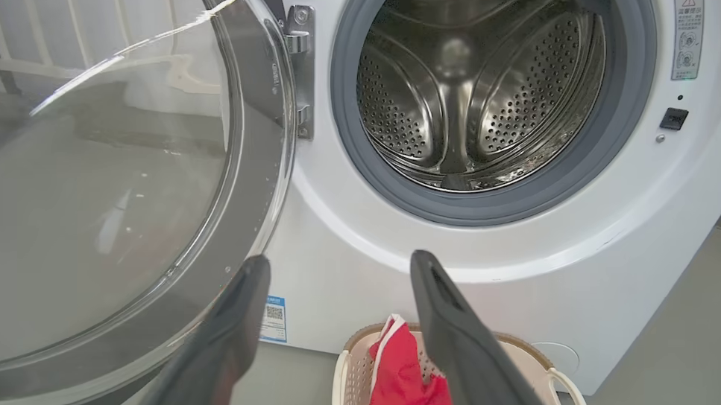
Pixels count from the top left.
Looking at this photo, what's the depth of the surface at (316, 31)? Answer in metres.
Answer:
About 0.348 m from the camera.
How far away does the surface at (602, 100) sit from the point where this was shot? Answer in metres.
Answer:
It's 0.374 m away.
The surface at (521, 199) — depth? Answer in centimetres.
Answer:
42.3 cm.
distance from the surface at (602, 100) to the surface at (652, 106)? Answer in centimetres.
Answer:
I'd say 4.4 cm.
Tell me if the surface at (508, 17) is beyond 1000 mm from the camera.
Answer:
no
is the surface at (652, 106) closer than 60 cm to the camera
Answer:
yes
